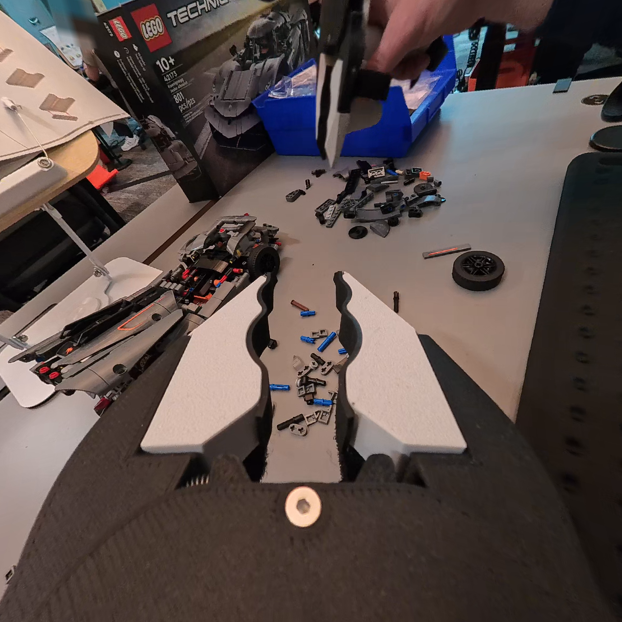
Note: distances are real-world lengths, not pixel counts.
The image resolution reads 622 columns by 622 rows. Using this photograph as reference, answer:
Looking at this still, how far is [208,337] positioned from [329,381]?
184 millimetres

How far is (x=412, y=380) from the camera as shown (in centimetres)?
7.9

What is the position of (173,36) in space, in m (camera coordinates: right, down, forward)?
(-0.192, -0.382, 0.392)

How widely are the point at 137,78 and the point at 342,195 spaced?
32.9cm

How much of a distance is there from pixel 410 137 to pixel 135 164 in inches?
148.54

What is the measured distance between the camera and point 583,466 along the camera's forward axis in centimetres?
17.0

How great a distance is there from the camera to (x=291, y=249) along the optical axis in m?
0.390

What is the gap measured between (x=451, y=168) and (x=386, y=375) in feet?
1.433

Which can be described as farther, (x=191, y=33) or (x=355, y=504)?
(x=191, y=33)

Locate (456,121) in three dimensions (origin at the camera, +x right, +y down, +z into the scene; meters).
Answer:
(0.246, -0.322, 0.491)

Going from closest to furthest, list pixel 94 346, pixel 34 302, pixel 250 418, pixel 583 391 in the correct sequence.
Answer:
pixel 250 418, pixel 583 391, pixel 94 346, pixel 34 302

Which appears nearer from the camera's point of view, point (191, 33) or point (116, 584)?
point (116, 584)

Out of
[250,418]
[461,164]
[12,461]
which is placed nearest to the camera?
[250,418]

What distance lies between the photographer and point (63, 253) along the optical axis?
3.515ft

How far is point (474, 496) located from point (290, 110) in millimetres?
573

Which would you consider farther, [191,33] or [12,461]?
[191,33]

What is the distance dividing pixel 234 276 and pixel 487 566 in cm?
32.4

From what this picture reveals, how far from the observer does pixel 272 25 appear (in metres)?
0.503

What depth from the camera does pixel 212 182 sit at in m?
0.513

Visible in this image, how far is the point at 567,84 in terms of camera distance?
463 mm

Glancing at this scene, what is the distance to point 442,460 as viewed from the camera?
6.1 centimetres

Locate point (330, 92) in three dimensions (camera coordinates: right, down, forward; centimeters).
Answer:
(1.9, -22.6, 29.5)

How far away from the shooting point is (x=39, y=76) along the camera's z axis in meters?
0.329
